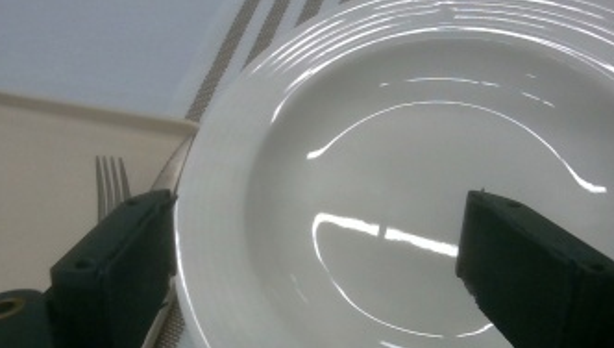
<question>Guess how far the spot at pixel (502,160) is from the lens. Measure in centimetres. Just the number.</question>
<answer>17.9</answer>
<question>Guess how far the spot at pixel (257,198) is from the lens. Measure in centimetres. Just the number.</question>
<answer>18.1</answer>
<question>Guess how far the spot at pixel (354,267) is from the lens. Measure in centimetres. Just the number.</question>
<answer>17.0</answer>
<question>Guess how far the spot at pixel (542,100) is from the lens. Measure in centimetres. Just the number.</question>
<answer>17.7</answer>
